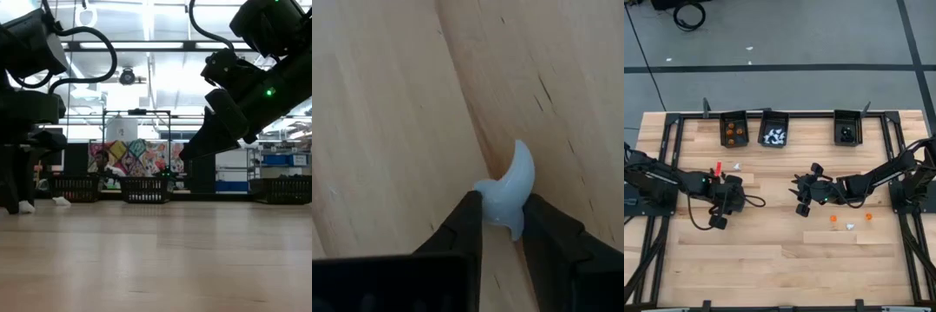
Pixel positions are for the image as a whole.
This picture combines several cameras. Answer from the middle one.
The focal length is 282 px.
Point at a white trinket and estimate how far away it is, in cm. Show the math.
Pixel: (507, 189)
Endpoints: (477, 181), (530, 193)
Size in the image = sqrt((530 - 477)**2 + (193 - 181)**2) = 54 px
Actual size ~ 1.9 cm
Depth = focal length * actual size / size in the image = 282 * 1.9 / 54 = 9.9 cm
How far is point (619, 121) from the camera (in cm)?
9.6
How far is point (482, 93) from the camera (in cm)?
9.9
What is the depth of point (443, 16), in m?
0.099
